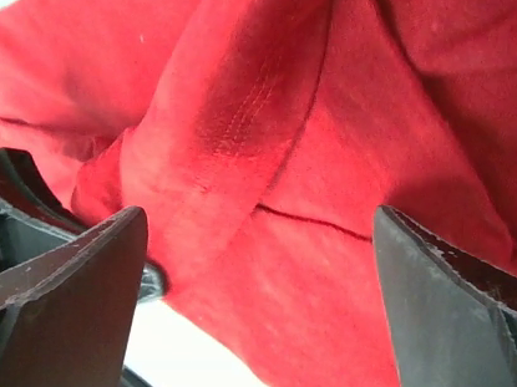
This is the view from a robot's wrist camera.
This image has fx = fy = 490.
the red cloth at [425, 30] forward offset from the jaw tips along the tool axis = 1.5cm.
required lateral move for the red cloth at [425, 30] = Right.
